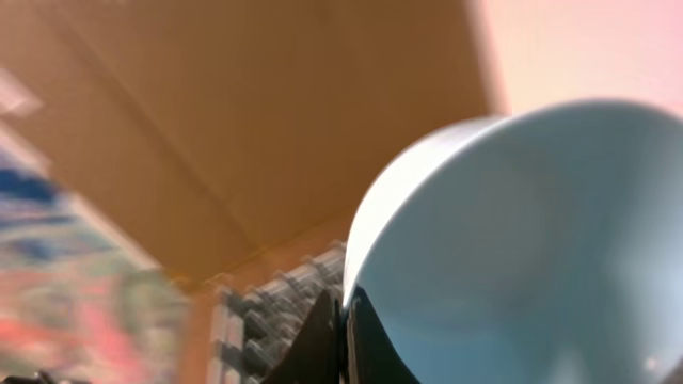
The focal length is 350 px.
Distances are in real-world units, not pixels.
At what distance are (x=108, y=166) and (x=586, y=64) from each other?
0.791 m

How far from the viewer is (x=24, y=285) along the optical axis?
736mm

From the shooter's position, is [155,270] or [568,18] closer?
[568,18]

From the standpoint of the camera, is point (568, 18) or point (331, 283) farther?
point (331, 283)

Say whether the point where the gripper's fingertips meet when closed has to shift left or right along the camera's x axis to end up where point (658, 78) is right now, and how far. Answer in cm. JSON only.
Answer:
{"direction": "right", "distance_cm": 34.4}

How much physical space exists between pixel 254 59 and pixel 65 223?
0.502m

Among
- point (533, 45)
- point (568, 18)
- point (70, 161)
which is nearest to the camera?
point (568, 18)

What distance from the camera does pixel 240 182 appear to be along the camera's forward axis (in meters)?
0.702

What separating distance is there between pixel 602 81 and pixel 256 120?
53.5 centimetres

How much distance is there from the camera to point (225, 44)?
1.891 ft

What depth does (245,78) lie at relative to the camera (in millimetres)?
608

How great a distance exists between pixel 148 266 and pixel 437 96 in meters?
0.711

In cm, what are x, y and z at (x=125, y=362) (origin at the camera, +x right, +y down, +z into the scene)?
(-55.3, 44.6, 88.9)

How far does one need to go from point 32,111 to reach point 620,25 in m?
0.854

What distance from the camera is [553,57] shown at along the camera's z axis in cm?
51.0

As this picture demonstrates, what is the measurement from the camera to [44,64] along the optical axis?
0.547 m

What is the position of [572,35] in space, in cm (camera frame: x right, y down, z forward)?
(31.1, -20.6, 45.5)

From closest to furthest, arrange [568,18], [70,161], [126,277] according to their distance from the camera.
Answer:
[568,18] < [70,161] < [126,277]

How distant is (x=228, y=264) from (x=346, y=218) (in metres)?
0.290

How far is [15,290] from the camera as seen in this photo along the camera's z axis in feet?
2.424

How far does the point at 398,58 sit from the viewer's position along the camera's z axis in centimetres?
63.6

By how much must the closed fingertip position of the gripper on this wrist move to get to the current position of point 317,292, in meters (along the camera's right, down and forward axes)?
(-0.036, 0.140, 0.498)

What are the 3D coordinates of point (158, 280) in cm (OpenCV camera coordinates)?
(-40.9, 20.4, 78.3)

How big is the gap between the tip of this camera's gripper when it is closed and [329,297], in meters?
0.012

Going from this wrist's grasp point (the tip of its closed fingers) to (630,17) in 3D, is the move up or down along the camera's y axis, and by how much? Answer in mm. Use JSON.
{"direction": "up", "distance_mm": 221}

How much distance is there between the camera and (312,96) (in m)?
0.643

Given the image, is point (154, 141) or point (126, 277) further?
point (126, 277)
